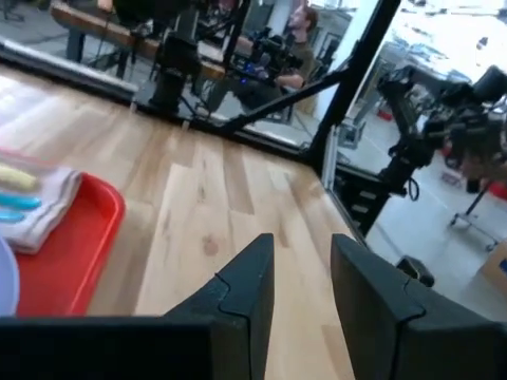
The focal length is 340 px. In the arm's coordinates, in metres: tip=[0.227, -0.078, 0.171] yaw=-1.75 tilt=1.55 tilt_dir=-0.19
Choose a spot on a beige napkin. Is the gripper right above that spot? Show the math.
Beige napkin: pixel (25, 233)
Where the gripper would land: below the picture
Offset right in the picture ≈ -0.176 m
Offset up in the picture ≈ 0.159 m
Picture right, in the arm's axes = (cos(yaw), sin(yaw)) = (cos(-1.75), sin(-1.75)) = (-0.178, -0.984)
Picture up, in the arm's axes = (-sin(yaw), cos(yaw)) = (0.984, -0.178)
Move = offset right × picture right + offset up × picture up = -0.176 × (-0.178, -0.984) + 0.159 × (0.984, -0.178) = (0.188, 0.145) m
Target = tip + move = (0.227, -0.078) + (0.188, 0.145) = (0.415, 0.067) m
Distance to move = √(0.188² + 0.145²) = 0.237 m
Lined up (within 0.02 m)? 0.237 ≥ 0.02, so no
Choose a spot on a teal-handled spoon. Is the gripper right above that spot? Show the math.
Teal-handled spoon: pixel (18, 202)
Where the gripper would land: below the picture
Offset right in the picture ≈ -0.214 m
Offset up in the picture ≈ 0.206 m
Picture right, in the arm's axes = (cos(yaw), sin(yaw)) = (cos(-1.75), sin(-1.75)) = (-0.178, -0.984)
Picture up, in the arm's axes = (-sin(yaw), cos(yaw)) = (0.984, -0.178)
Move = offset right × picture right + offset up × picture up = -0.214 × (-0.178, -0.984) + 0.206 × (0.984, -0.178) = (0.241, 0.174) m
Target = tip + move = (0.227, -0.078) + (0.241, 0.174) = (0.468, 0.096) m
Distance to move = √(0.241² + 0.174²) = 0.297 m
Lined up (within 0.02 m)? 0.297 ≥ 0.02, so no
